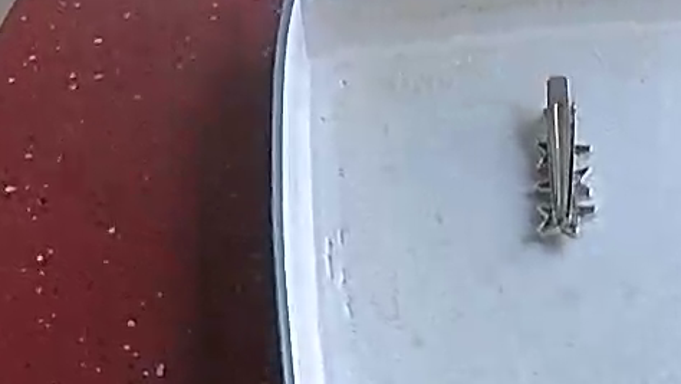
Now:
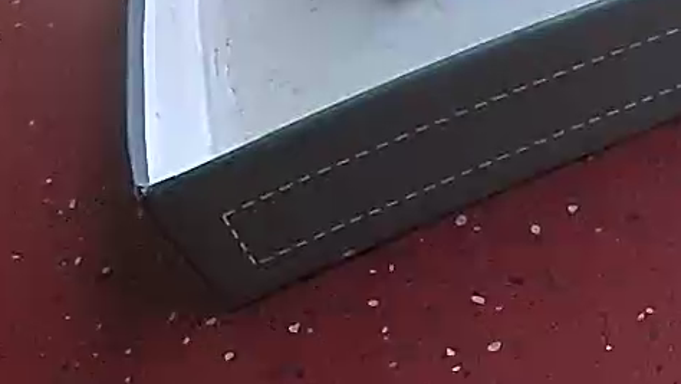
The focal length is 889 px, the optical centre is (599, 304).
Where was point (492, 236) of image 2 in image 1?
out of view
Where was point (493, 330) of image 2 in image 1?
out of view
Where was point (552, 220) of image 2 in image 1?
out of view
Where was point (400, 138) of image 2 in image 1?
out of view
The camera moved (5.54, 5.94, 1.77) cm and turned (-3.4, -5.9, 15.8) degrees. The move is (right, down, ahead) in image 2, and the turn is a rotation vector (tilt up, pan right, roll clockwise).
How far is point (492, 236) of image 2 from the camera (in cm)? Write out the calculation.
Match in image 1: out of view, so can't triangulate
Depth by eye ≈ 17.4 cm
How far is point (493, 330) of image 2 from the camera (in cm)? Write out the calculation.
Match in image 1: out of view, so can't triangulate
Depth by eye ≈ 16.0 cm
